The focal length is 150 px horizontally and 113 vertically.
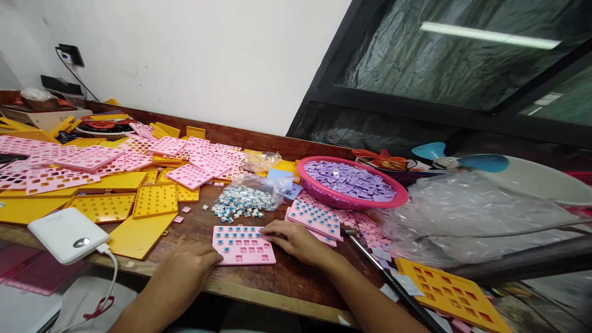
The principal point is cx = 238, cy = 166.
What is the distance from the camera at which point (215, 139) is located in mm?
806

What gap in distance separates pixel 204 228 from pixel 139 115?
832 mm

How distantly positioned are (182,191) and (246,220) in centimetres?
23.5

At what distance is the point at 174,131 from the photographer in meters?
0.814

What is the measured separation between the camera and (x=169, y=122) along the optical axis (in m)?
0.795

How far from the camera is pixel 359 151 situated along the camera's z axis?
643 millimetres

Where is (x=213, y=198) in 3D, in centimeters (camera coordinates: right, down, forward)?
(-8.3, 13.9, 48.1)

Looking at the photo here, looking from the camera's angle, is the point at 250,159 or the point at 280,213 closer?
the point at 280,213

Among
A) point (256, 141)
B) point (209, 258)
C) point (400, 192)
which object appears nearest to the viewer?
point (209, 258)

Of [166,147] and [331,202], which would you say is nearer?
[331,202]

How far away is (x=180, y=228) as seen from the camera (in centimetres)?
36.7

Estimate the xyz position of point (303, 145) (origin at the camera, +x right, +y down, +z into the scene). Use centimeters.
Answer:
(32.7, -14.6, 74.9)

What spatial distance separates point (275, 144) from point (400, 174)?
0.525 meters

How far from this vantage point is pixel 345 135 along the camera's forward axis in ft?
2.670

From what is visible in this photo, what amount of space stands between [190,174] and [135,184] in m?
0.170

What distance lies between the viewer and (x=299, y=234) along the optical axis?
29.1 centimetres

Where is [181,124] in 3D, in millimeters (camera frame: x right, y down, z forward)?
(-306, -301, 782)

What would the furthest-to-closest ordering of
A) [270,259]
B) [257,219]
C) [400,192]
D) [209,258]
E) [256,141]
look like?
[256,141]
[400,192]
[257,219]
[270,259]
[209,258]

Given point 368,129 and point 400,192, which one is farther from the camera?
point 368,129

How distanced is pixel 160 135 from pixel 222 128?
0.296 m

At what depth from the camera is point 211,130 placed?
77.5 centimetres

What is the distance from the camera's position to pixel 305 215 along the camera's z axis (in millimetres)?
426

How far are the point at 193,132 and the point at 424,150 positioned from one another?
113.3 cm
